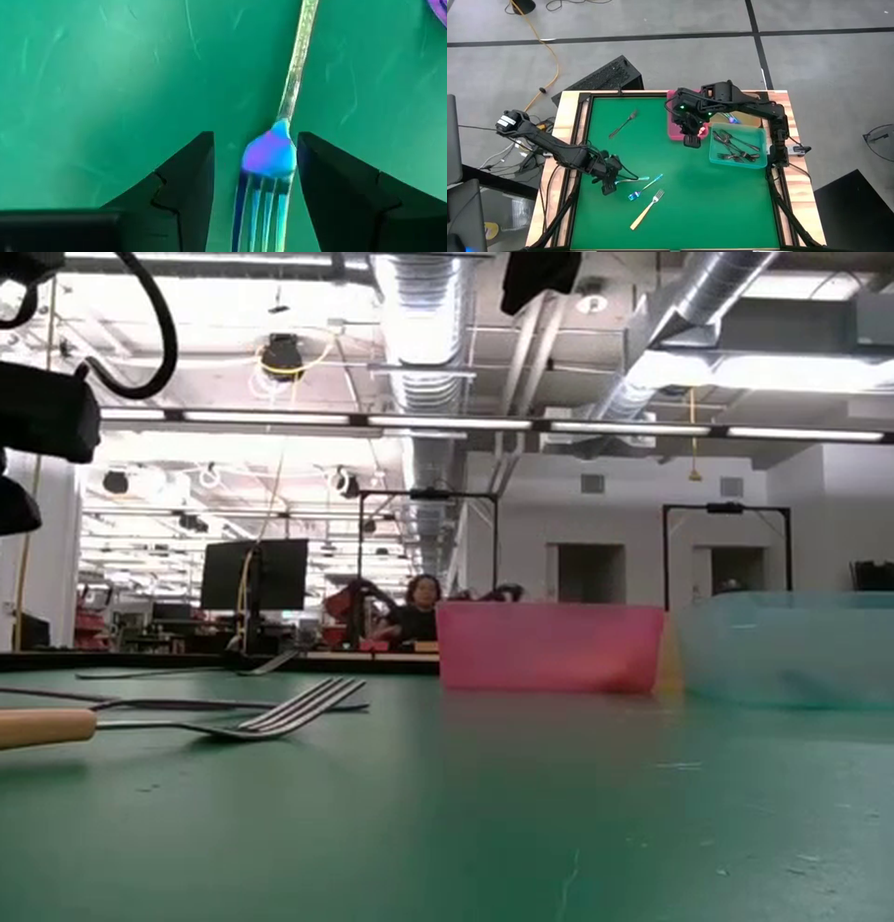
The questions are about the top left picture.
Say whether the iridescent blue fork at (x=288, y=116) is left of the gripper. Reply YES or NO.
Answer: NO
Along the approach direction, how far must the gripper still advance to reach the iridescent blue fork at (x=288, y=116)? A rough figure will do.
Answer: About 4cm
